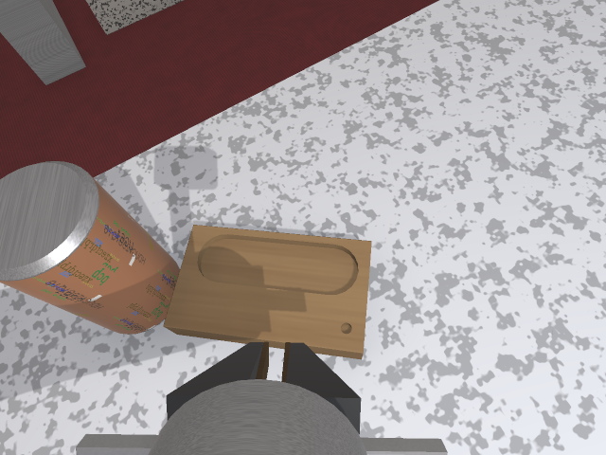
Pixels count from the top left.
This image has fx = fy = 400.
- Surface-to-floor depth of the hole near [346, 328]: 0.2in
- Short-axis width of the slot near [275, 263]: 1.4in
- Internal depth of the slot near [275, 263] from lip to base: 0.3in
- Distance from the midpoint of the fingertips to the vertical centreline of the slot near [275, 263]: 3.0in
